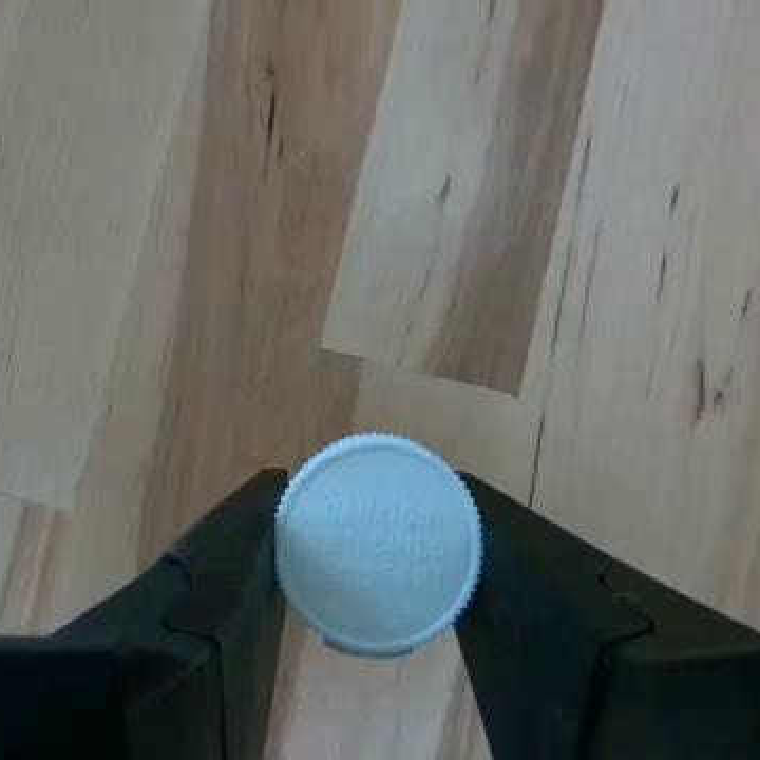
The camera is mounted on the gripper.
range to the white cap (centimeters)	9
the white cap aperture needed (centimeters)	3
